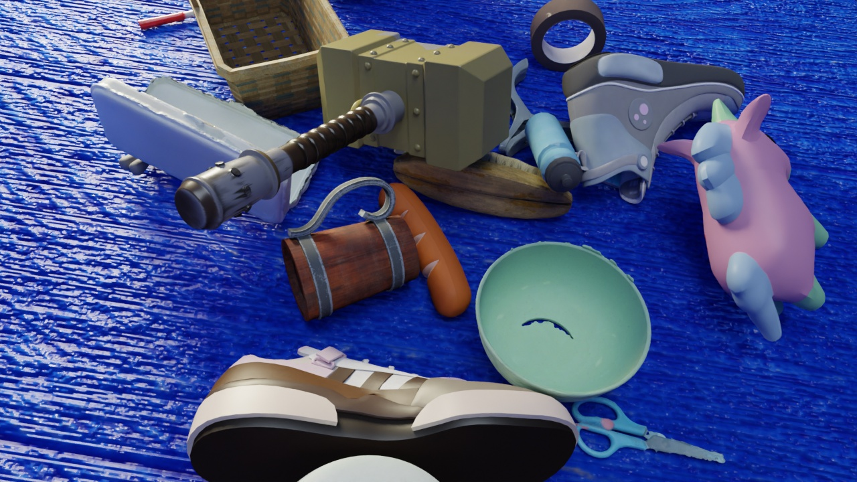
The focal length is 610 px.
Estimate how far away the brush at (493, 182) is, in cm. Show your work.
Opposite edges: (393, 163), (572, 200)
Real size parallel to the image plane ≈ 19.6 cm
Size in pixels = sqrt((572 - 393)^2 + (200 - 163)^2) = 183 px
Distance = focal length * real size / size in pixels = 610 * 19.6 / 183 = 65.3 cm
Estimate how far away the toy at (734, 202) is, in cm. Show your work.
Opposite edges: (714, 105), (801, 308)
Real size parallel to the image plane ≈ 21.6 cm
Size in pixels = sqrt((801 - 714)^2 + (308 - 105)^2) = 221 px
Distance = focal length * real size / size in pixels = 610 * 21.6 / 221 = 59.6 cm
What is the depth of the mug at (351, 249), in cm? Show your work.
Opposite edges: (285, 270), (405, 222)
Real size parallel to the image plane ≈ 12.0 cm
Size in pixels = sqrt((405 - 285)^2 + (270 - 222)^2) = 129 px
Distance = focal length * real size / size in pixels = 610 * 12.0 / 129 = 56.7 cm
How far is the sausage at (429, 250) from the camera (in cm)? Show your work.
Opposite edges: (396, 182), (458, 316)
Real size parallel to the image plane ≈ 14.8 cm
Size in pixels = sqrt((458 - 396)^2 + (316 - 182)^2) = 148 px
Distance = focal length * real size / size in pixels = 610 * 14.8 / 148 = 61.0 cm
